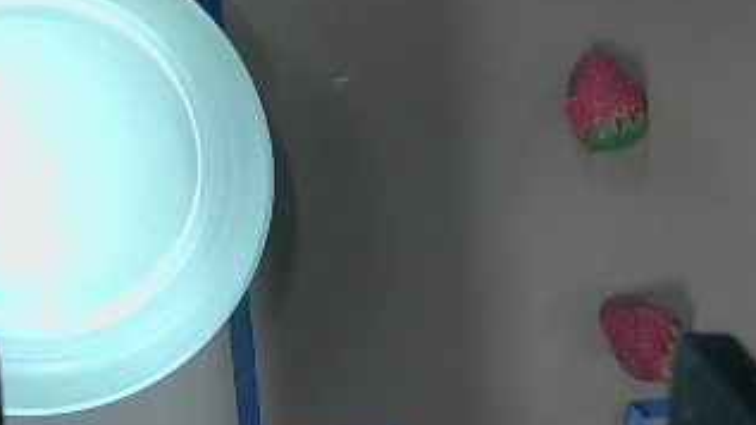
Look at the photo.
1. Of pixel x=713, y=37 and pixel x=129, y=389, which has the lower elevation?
Pixel x=713, y=37
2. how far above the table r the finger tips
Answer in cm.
29.9 centimetres
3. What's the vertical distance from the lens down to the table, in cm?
44.4 centimetres
